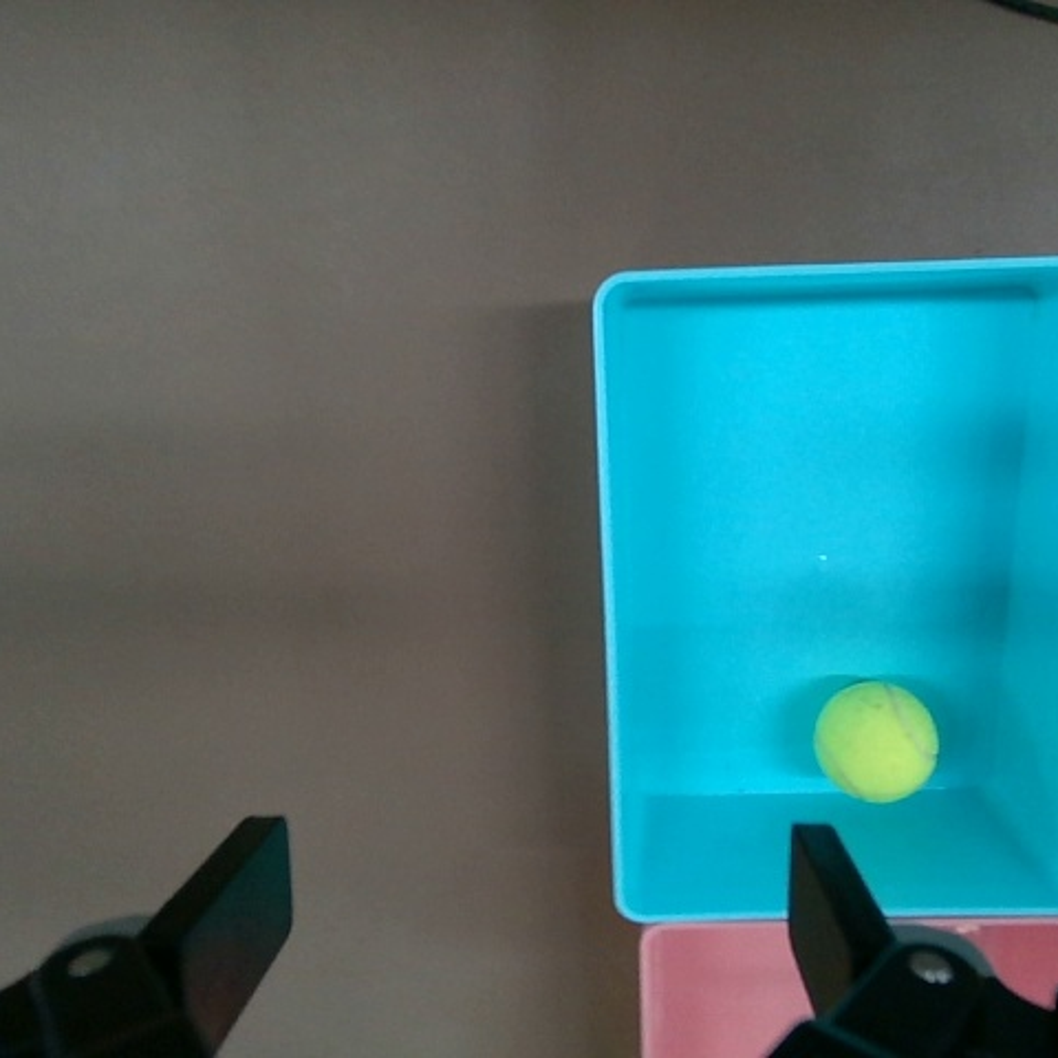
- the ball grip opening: 6.5 centimeters
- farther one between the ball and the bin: the ball
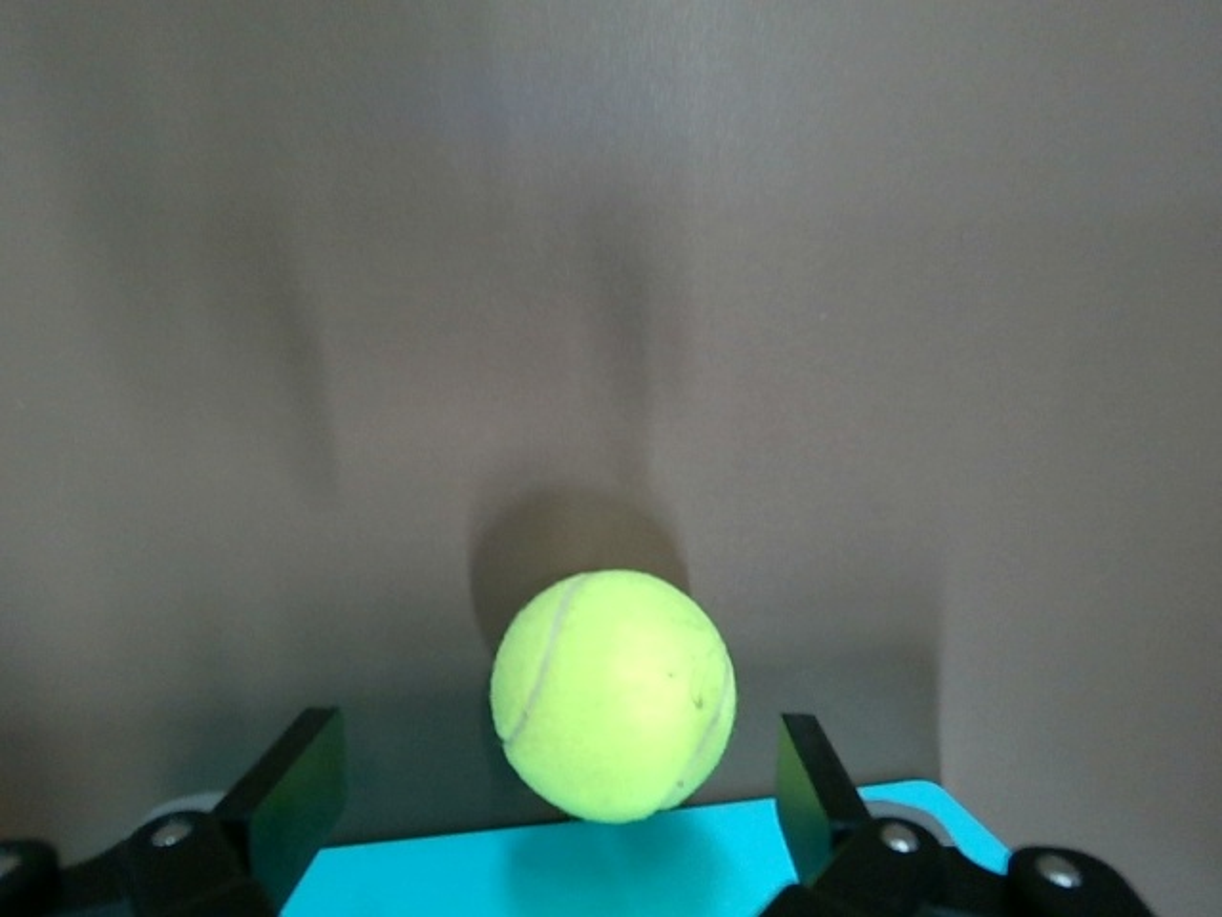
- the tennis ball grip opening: 6.6 centimeters
